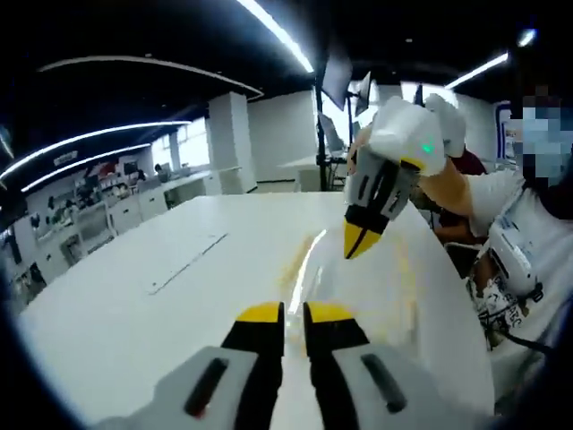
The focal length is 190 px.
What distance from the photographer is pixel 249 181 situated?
4.883m

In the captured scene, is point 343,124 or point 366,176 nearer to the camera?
point 366,176

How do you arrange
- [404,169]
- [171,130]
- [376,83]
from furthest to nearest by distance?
1. [171,130]
2. [376,83]
3. [404,169]

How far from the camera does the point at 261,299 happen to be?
0.915ft

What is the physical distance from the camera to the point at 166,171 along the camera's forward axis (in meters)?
3.851

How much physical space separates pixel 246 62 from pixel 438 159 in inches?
155.86

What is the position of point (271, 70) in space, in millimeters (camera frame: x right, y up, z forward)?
(-435, 3169, 3246)

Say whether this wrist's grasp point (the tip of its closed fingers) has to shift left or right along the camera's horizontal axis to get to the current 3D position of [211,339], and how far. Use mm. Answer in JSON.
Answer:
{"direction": "left", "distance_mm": 108}

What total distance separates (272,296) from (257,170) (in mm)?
5446

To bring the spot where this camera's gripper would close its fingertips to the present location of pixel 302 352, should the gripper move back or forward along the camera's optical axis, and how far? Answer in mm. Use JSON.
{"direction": "forward", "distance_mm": 58}

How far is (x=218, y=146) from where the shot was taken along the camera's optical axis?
14.491 ft

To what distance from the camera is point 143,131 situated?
12.741 ft

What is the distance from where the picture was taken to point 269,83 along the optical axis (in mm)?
3975

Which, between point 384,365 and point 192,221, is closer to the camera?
point 384,365

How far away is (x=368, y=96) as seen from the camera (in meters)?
1.263

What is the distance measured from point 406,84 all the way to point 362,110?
400.0 centimetres

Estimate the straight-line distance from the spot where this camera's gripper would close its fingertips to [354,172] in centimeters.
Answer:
14.0

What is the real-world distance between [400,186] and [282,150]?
16.955 ft

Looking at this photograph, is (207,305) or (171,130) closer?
(207,305)

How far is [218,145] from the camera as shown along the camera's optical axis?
4410 mm

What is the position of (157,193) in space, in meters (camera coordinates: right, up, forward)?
(-1.787, 0.289, 2.039)

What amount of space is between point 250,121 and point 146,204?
418.9 centimetres

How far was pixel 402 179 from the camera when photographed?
0.186 m

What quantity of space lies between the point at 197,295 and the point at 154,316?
9.9 cm

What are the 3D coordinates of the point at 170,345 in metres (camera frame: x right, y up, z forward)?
(-0.177, -0.190, 0.183)

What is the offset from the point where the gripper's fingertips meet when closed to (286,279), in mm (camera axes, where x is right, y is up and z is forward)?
(-7, -65, 197)

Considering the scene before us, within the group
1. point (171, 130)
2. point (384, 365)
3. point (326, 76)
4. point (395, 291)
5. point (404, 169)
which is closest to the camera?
point (384, 365)
